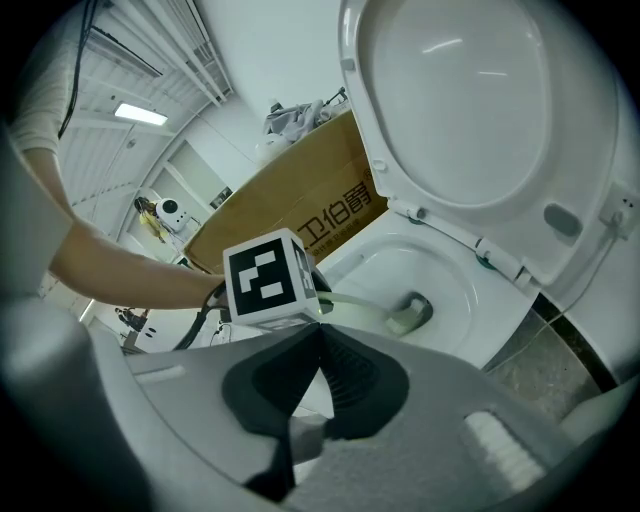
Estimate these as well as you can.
For this photo, is the bowl located at (x=449, y=262) or the spot at (x=247, y=224) closer to the camera?
a: the bowl located at (x=449, y=262) b: the spot at (x=247, y=224)
a
please estimate depth for the spot at (x=416, y=289)
a: 58.2 inches b: 28.9 inches c: 14.3 inches d: 7.1 inches
c
I need to know if the spot at (x=243, y=236) is closer than 40 inches to the camera.
a: Yes b: No
a
